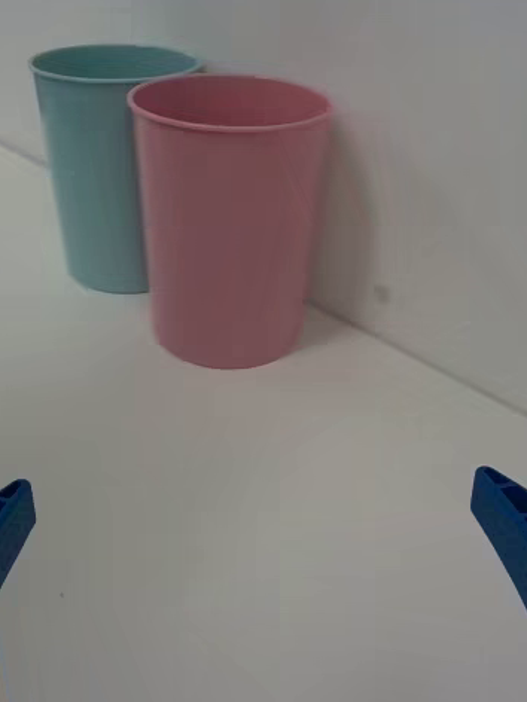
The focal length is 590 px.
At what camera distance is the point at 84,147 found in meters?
0.52

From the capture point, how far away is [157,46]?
601 mm

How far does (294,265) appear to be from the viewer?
49.5 centimetres

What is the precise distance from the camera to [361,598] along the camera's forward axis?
36.3cm

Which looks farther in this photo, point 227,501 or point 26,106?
point 26,106

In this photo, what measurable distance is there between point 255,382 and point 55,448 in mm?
172

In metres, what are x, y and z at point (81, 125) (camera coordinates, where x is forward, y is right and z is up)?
(0.501, -0.160, 0.199)

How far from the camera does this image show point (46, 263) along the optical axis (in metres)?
0.64

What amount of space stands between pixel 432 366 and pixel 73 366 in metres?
0.33

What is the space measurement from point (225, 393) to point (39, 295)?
23.9cm

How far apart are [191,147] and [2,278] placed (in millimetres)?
320

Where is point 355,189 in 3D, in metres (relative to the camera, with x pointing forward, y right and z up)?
(0.522, 0.082, 0.146)

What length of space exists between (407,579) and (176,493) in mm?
163

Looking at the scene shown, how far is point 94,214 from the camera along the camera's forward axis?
0.56 metres

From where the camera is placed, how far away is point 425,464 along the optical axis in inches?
17.71

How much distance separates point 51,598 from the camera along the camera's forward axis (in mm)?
349

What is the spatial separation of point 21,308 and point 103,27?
0.34 metres

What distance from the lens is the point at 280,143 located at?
1.341ft

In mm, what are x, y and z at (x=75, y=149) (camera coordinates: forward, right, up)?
(518, -171, 183)

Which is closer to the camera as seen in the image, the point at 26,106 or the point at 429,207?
the point at 429,207
